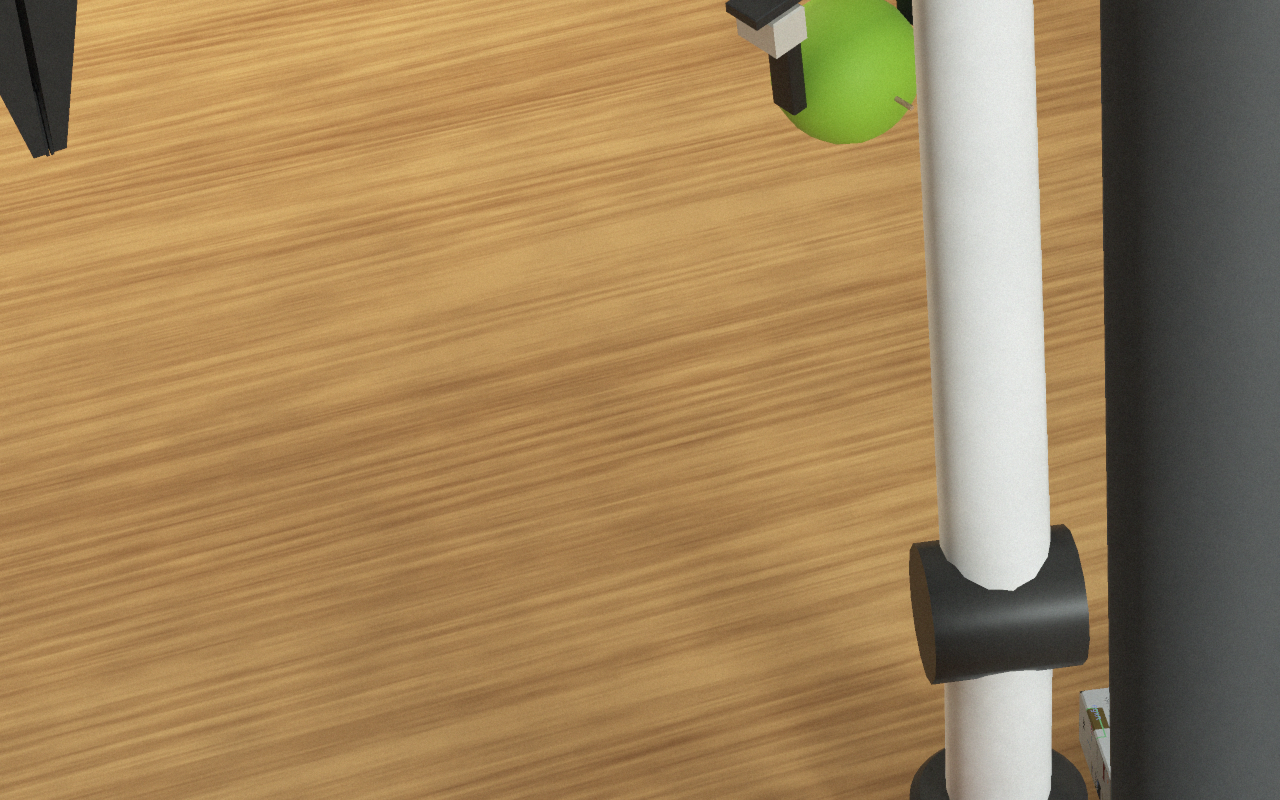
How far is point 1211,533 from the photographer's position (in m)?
0.82

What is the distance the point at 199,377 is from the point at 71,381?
0.07 m

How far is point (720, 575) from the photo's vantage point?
4.603 feet

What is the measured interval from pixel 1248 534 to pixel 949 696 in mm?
371

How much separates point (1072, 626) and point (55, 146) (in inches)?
16.50

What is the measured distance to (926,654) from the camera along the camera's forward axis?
3.830 feet

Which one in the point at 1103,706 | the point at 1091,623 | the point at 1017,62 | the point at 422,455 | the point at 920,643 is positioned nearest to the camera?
the point at 1017,62

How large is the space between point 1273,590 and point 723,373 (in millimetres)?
716

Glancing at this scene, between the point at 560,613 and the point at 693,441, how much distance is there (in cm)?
14.3

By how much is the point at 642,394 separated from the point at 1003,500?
0.43 metres

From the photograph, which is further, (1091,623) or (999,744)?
(1091,623)

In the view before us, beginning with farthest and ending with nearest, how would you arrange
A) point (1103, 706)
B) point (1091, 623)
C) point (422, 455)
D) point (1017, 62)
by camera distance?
point (422, 455), point (1091, 623), point (1103, 706), point (1017, 62)

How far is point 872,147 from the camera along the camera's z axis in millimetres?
1711

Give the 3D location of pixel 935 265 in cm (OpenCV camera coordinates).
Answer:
(10.7, -4.9, 109.3)

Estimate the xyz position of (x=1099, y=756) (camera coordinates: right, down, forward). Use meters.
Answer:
(0.190, 0.148, 1.249)

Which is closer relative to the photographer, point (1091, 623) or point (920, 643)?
point (920, 643)

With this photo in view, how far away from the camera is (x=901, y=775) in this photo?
128.3cm

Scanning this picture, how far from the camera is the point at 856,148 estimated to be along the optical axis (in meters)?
1.71

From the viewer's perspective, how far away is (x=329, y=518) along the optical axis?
57.51 inches

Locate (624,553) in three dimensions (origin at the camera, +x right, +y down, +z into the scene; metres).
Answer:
(-0.007, 0.072, 1.422)

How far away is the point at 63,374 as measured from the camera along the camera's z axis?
5.183 feet

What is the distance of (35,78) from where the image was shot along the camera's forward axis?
1001mm
